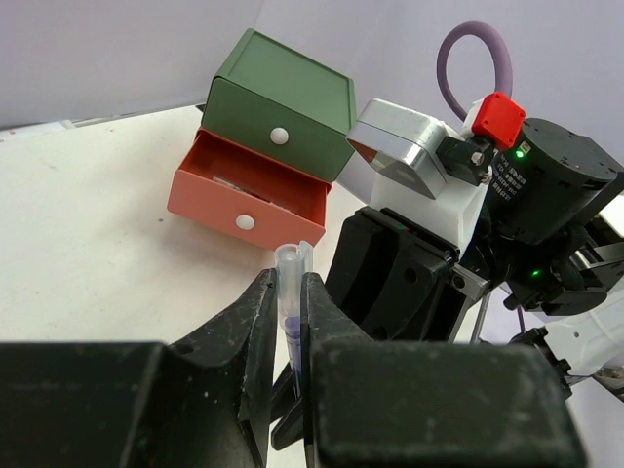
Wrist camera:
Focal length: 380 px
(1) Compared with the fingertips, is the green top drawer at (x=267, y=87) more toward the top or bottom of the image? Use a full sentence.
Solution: The green top drawer at (x=267, y=87) is nearer the top of the image than the fingertips.
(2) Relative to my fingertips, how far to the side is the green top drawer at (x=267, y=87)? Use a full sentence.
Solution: The sideways correction needed to align the end effector with the green top drawer at (x=267, y=87) is 4.2 centimetres left.
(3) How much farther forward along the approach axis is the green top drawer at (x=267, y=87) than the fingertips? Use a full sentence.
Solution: The green top drawer at (x=267, y=87) lies ahead of the gripper tips, along the gripper axis, by 35.1 centimetres.
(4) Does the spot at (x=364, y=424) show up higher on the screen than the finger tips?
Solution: No.
